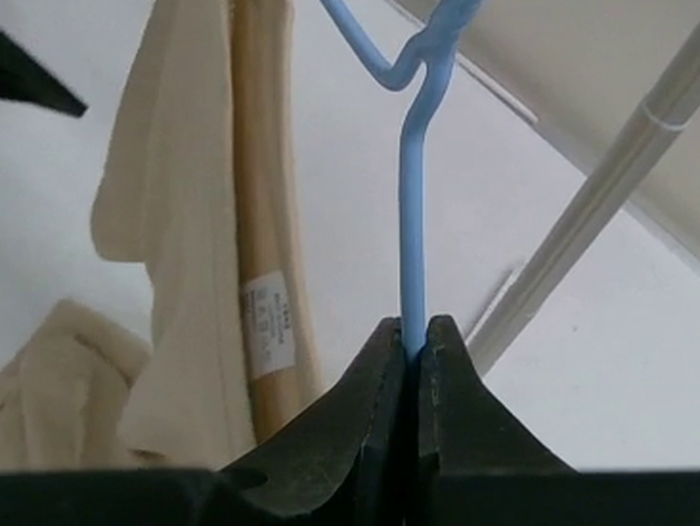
**depth from camera for the surface at (678,207)
[centimetres] Roughly is fine. Write numbers in words.**
eighty-three centimetres

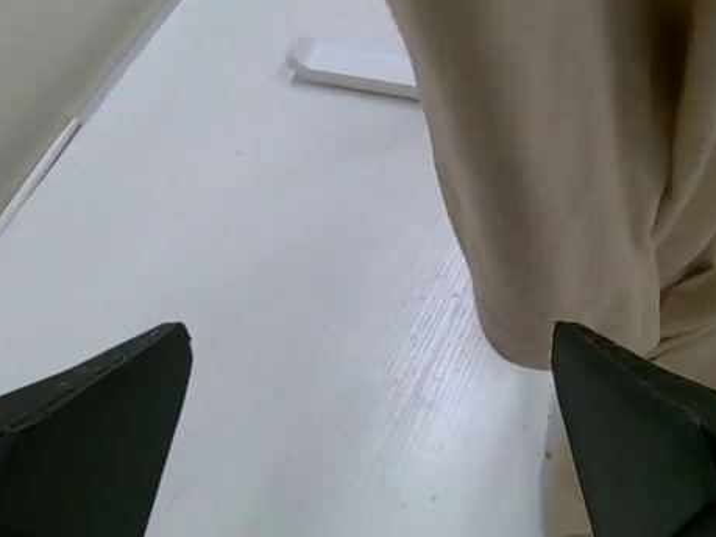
**depth from camera for the surface at (177,80)
[centimetres] Roughly is fine. Write numbers in words.**
fifty-nine centimetres

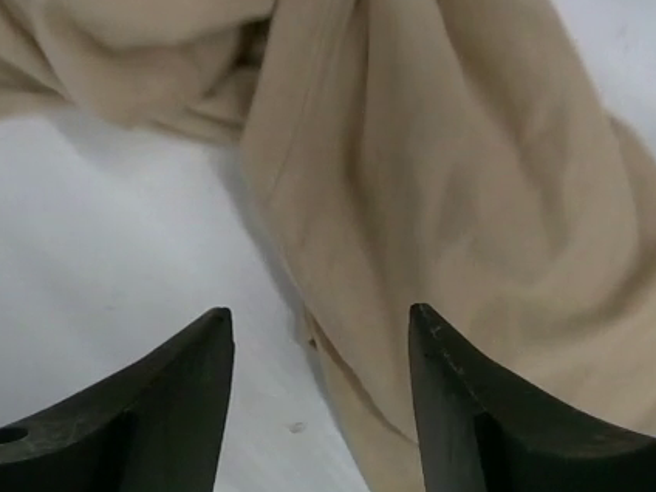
**depth from camera for the surface at (126,256)
[centimetres] Roughly is fine. Write numbers in words.**
twenty-four centimetres

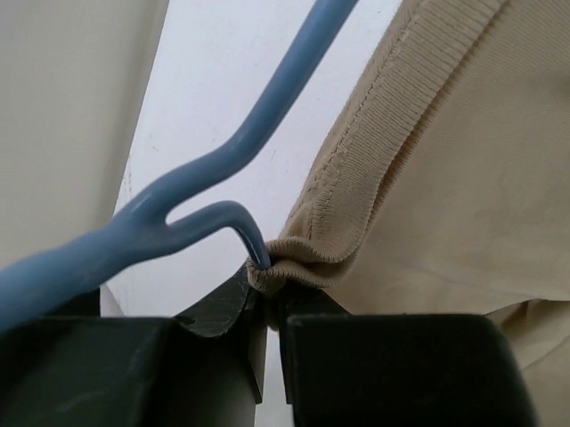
**depth from camera for the surface at (542,316)
[centimetres] Roughly is fine. Write numbers in words.**
twenty centimetres

